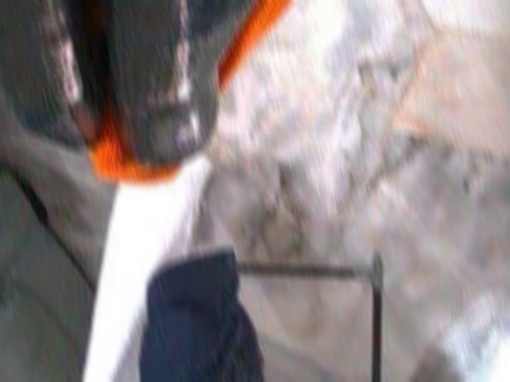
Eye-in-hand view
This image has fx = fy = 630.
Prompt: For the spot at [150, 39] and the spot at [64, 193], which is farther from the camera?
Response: That's the spot at [64, 193].

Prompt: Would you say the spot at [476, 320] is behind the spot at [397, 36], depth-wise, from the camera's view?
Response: yes

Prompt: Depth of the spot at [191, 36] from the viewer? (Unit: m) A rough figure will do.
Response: Depth: 0.06m.

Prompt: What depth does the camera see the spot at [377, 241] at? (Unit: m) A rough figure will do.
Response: The camera is 1.27m from the spot at [377, 241].

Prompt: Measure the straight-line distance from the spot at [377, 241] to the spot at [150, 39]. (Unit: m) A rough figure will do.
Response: About 1.24m, straight-line.

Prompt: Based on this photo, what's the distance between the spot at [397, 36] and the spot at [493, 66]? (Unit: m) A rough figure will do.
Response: I get 0.14m.

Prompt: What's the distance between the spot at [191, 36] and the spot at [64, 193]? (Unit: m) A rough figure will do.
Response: It's about 1.35m.

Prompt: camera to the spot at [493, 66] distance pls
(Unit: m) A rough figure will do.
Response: Its depth is about 0.96m.

